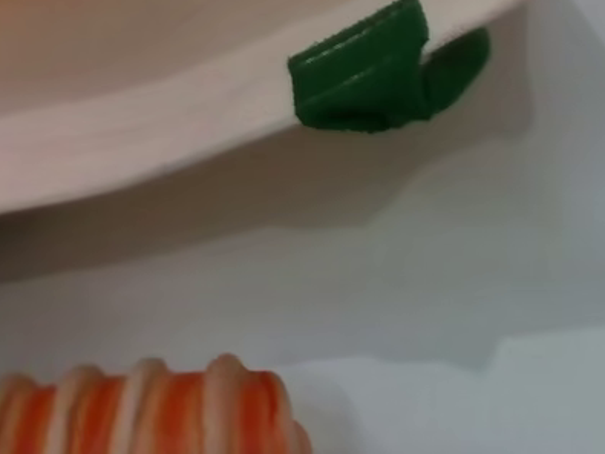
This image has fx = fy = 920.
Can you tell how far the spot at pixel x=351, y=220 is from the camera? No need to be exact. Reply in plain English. Looks like 0.29 m.
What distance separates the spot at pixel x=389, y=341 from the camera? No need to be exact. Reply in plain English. It's roughly 0.26 m from the lens.
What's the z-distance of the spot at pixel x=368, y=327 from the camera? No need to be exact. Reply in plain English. I'd estimate 0.26 m.
